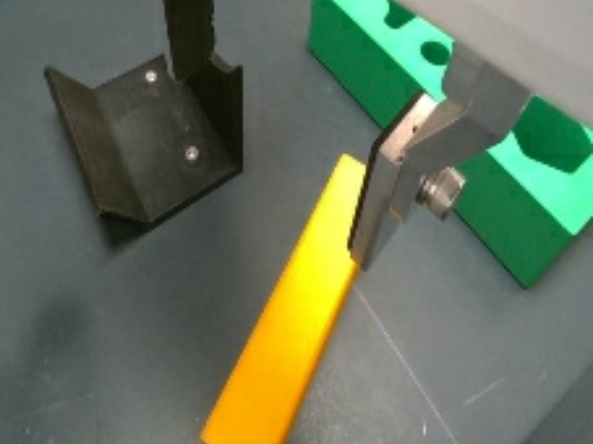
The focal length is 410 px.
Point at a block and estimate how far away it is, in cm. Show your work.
Pixel: (246, 434)
Edge pixels: (262, 315), (324, 341)
Apparent span = √((324 - 262)² + (341 - 315)²) = 67 px
Real span ≈ 3.2 cm
Distance from the camera = focal length · real span / apparent span = 410 · 3.2 / 67 = 19.6 cm
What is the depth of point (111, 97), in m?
0.33
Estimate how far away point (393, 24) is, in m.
0.35
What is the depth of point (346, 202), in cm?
23.6
